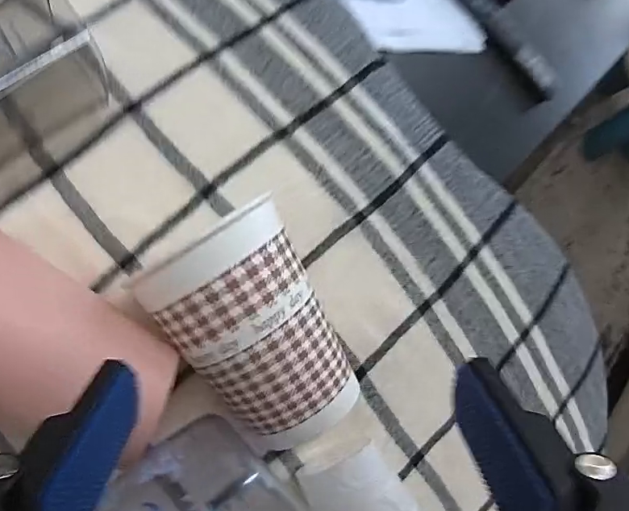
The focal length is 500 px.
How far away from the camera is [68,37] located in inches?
7.44

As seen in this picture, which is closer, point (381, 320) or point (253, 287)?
point (253, 287)

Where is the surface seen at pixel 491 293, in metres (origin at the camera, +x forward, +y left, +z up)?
(0.288, -0.107, -0.024)

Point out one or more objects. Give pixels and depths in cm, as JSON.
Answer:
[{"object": "pink cup", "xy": [6, 326], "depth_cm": 14.4}, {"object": "checked paper cup", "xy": [256, 326], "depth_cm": 17.8}]

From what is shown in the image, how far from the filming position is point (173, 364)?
17.9 centimetres

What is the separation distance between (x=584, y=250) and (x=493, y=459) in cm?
108.4

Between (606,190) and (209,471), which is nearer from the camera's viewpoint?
(209,471)

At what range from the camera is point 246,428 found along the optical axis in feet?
0.65

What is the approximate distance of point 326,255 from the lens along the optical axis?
25.8cm

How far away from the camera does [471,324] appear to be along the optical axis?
11.00 inches

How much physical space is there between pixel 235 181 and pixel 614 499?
22.1 centimetres

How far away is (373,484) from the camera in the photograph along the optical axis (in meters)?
0.20

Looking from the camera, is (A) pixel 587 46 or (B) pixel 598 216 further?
(B) pixel 598 216

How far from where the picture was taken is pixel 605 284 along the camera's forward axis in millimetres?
1012

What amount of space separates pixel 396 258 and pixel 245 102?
11.8 centimetres

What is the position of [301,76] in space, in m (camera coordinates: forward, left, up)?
(0.274, 0.007, 0.103)

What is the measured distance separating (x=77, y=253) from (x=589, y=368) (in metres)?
0.33

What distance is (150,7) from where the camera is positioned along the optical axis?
0.25m
